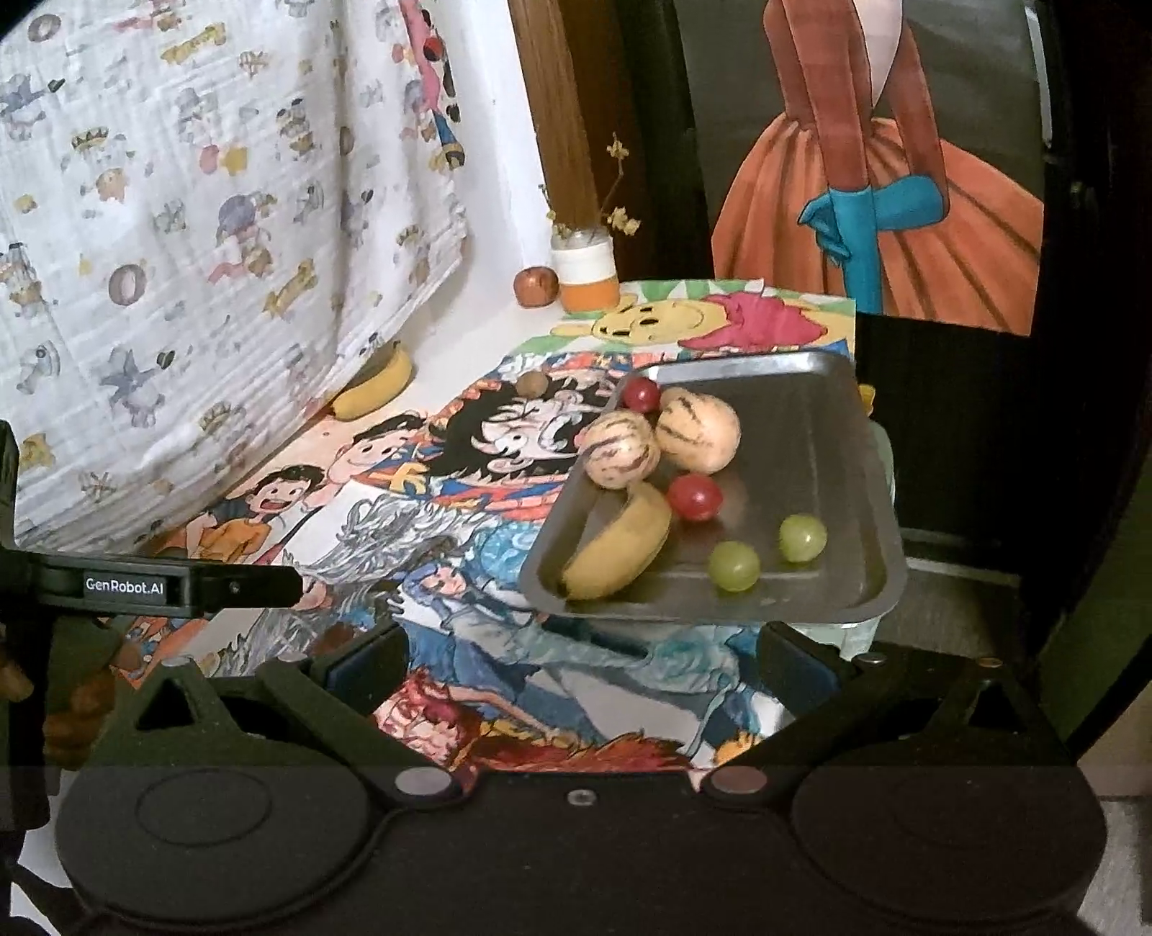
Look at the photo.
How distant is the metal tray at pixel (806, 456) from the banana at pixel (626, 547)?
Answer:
approx. 15.4 centimetres
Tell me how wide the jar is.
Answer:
approx. 7.8 centimetres
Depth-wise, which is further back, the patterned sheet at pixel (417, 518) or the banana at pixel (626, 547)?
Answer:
the patterned sheet
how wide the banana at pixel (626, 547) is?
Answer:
approx. 3.0 centimetres
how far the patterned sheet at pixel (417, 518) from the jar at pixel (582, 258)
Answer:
approx. 43.0 centimetres
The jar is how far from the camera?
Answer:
approx. 63.8 centimetres
